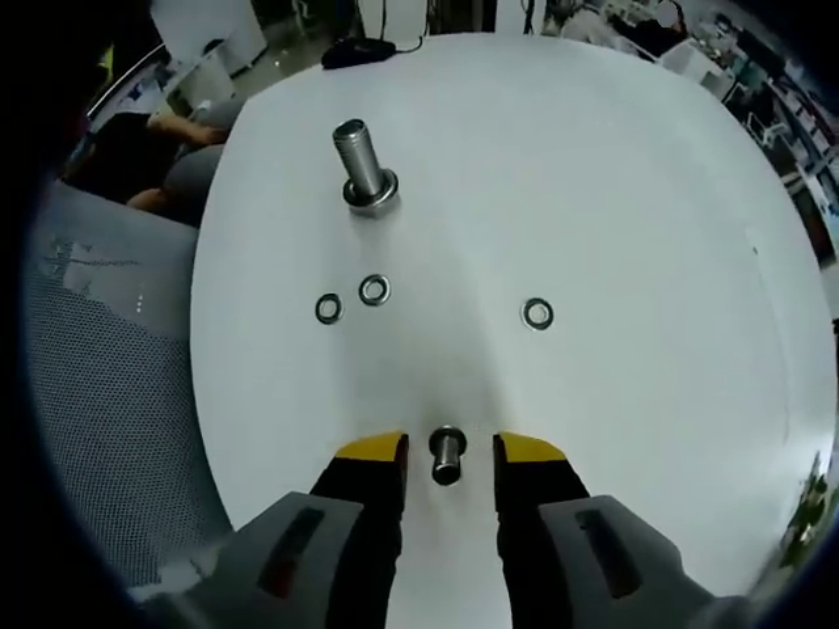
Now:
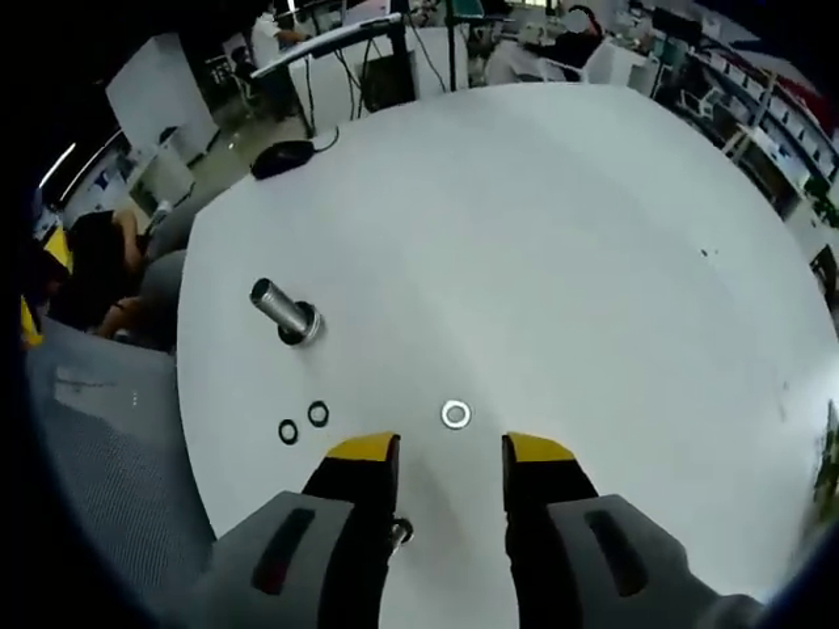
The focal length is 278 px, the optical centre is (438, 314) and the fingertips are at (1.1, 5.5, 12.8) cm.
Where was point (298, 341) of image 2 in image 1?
[363, 205]
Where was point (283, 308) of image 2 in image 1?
[365, 160]
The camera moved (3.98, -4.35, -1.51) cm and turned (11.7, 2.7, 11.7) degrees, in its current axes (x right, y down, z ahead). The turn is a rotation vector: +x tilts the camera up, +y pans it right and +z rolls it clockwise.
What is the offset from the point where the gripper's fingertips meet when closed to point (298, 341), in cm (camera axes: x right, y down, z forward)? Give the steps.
In image 1: (363, 205)
Lens distortion: too large to triangulate
Depth: about 18.4 cm
Right of the camera: about -10.3 cm
Down from the camera: about 2.0 cm
From the fingertips = (right, down, depth) - fingertips = (-10.3, 2.0, 18.4) - (1.1, 5.5, 12.8) = (-11.4, -3.5, 5.6) cm
If I closed now, would that point be between the fingertips? no
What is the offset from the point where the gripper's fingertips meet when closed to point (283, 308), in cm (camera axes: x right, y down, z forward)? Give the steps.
In image 1: (365, 160)
Lens distortion: too large to triangulate
Depth: about 16.0 cm
Right of the camera: about -10.0 cm
Down from the camera: about -0.4 cm
From the fingertips = (right, down, depth) - fingertips = (-10.0, -0.4, 16.0) - (1.1, 5.5, 12.8) = (-11.1, -5.9, 3.2) cm
If I closed now, would that point be between the fingertips? no
